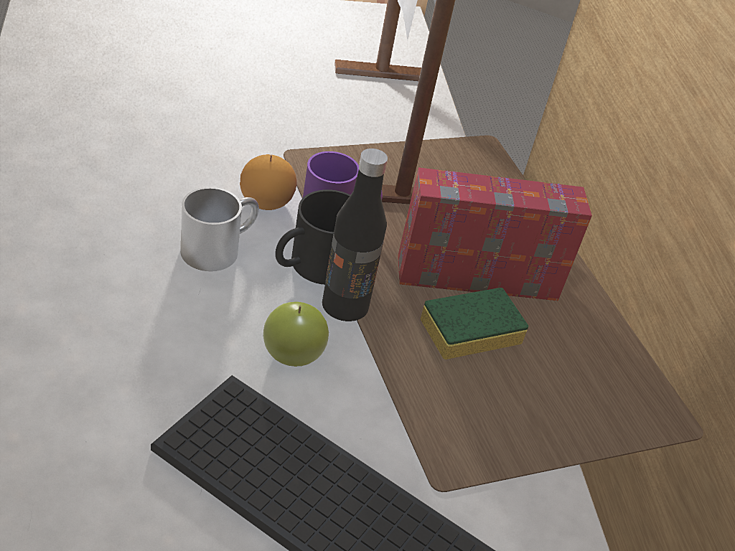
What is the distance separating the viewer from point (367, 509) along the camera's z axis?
3.259ft

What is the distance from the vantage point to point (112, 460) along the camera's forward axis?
1.009 meters

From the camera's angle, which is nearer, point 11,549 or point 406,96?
point 11,549

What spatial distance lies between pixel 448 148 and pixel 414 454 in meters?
0.605

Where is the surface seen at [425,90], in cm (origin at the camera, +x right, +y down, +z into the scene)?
(7.6, -24.4, 127.6)

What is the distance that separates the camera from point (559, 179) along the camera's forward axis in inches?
79.13

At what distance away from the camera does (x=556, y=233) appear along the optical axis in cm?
121.7

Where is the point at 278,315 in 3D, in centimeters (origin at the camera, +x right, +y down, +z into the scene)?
(-10.2, 4.6, 111.0)

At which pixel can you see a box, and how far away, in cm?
(492, 234), 121.6 cm

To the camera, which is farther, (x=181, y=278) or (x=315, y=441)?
(x=181, y=278)

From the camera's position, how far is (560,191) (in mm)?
1224

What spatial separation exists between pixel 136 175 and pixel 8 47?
38.2 cm

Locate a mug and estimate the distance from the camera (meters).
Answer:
[209, 237], 1.202 meters

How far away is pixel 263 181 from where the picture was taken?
1297 millimetres

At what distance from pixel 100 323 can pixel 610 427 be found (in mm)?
614

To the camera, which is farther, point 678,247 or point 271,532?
point 678,247

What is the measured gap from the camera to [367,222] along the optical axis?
1109mm

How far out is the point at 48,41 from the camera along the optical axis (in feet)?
5.177

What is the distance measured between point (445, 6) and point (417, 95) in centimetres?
13.4
